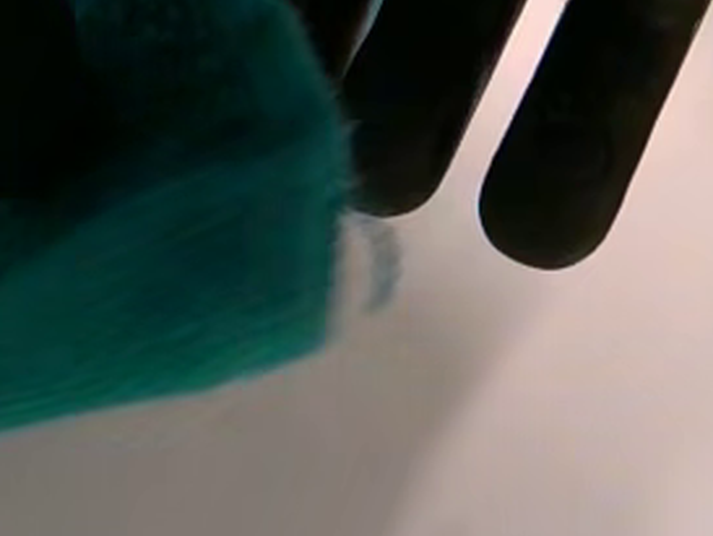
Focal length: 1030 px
please estimate depth for the spot at [310, 425]
roughly 187 mm

Which is further off, the spot at [565, 425] or the spot at [165, 430]?
the spot at [565, 425]

Estimate the distance between the camera and the spot at [519, 290].
roughly 228 mm

